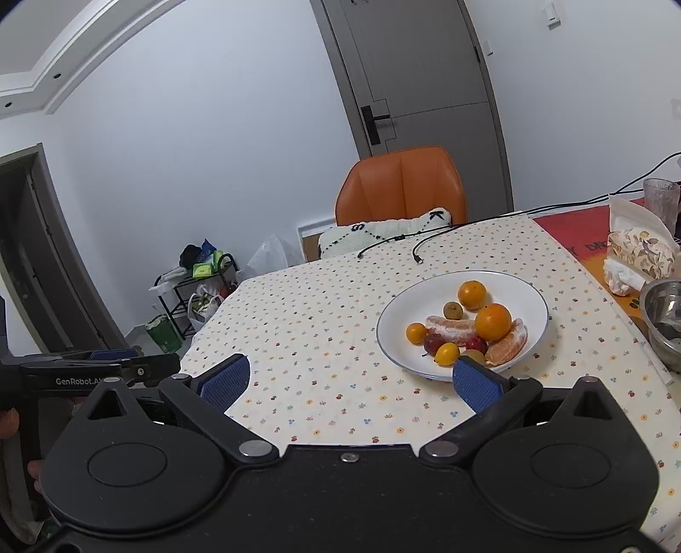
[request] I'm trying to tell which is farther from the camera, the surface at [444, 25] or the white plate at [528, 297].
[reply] My answer is the surface at [444, 25].
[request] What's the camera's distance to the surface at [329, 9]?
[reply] Approximately 1.32 m.
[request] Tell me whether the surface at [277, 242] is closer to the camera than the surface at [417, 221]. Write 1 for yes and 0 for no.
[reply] 0
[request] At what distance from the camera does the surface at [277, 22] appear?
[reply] I'd estimate 1.37 m.
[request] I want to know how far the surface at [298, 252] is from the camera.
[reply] I'd say 1.95 m.
